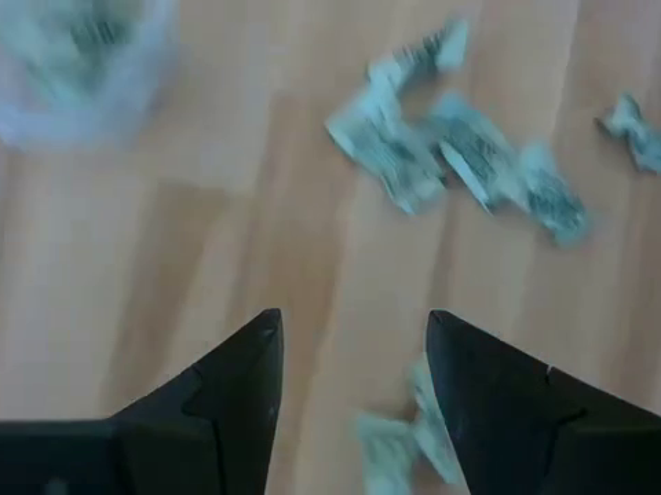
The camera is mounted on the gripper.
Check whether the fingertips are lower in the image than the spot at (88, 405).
No.
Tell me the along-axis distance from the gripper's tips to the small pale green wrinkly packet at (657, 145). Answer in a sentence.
The remaining forward travel before the fingers are even with the small pale green wrinkly packet at (657, 145) is 117 millimetres.
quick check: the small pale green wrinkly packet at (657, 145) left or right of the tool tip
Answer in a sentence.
The side of the gripper that the small pale green wrinkly packet at (657, 145) is on is the right.
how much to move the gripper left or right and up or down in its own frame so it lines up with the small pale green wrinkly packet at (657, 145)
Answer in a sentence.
Aligning the claw with the small pale green wrinkly packet at (657, 145) in the end effector's frame takes 150 millimetres to the right and 32 millimetres up.
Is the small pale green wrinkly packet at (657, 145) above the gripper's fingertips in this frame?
Yes.
